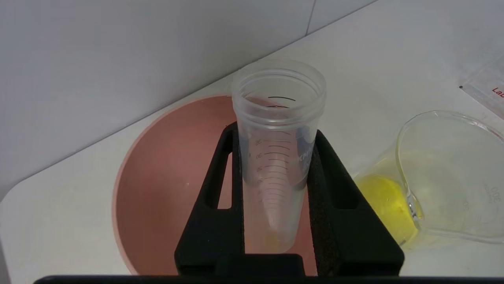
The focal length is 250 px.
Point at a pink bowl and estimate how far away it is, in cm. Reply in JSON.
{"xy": [165, 177], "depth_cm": 21.3}
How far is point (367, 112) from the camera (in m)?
0.30
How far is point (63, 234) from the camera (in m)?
0.23
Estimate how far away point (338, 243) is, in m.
0.07
